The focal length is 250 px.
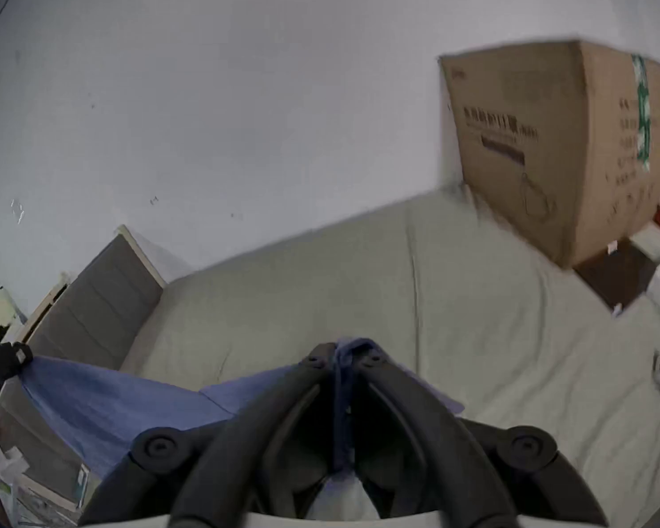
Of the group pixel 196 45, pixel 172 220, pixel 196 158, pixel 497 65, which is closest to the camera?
pixel 497 65

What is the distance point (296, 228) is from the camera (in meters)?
1.020

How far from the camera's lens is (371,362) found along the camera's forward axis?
3.57 inches

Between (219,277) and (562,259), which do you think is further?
(219,277)

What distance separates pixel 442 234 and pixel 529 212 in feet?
0.874

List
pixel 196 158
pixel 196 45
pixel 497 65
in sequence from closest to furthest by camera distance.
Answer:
pixel 497 65
pixel 196 45
pixel 196 158

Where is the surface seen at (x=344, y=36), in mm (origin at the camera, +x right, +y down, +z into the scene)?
(40, -731, 590)

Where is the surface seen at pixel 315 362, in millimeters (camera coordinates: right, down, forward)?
(-6, 40, 97)

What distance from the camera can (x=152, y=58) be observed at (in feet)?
1.842

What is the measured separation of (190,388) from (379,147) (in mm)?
980

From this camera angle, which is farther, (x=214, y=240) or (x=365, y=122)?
(x=214, y=240)

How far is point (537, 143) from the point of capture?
39.5 centimetres

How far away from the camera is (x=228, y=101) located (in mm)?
710

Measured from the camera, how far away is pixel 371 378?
0.265ft

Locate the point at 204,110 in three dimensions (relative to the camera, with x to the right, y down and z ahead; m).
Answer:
(-0.457, -0.536, 0.718)

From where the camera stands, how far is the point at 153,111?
2.263 feet

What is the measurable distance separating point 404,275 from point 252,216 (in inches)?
25.71

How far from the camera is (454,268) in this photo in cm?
58.2

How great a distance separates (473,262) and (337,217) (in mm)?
570

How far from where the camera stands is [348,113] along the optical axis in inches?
29.83

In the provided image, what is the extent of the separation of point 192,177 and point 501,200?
1.120 meters

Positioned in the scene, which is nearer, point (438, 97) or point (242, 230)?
point (438, 97)

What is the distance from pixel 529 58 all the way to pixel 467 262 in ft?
1.666
